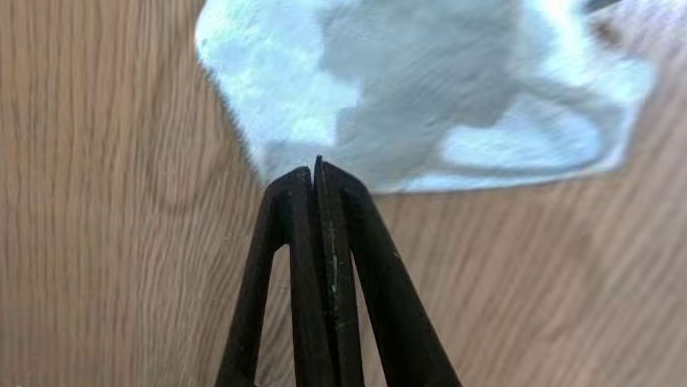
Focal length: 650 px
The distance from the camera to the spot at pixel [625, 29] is 28 cm.
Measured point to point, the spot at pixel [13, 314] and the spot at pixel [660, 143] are 39 cm apart.
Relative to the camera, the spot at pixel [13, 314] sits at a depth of 41 cm.
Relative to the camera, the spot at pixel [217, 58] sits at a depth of 29 cm.
